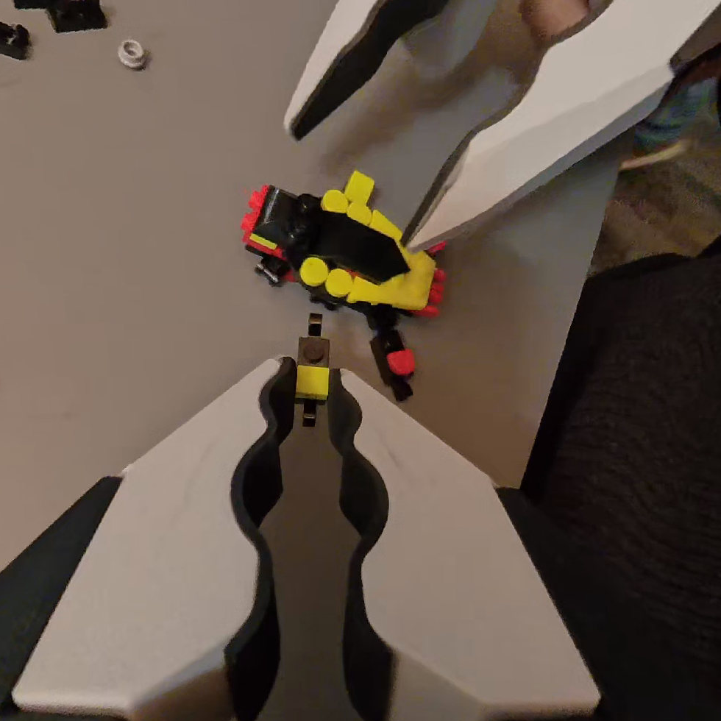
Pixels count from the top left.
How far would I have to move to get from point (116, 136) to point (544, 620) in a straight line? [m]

0.178

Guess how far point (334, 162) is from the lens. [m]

0.217

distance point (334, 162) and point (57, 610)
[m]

0.180

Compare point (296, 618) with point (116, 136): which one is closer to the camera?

point (296, 618)

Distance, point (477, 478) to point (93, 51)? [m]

0.179

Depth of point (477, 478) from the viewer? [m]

0.097

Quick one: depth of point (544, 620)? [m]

0.072

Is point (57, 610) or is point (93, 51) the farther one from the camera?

point (93, 51)

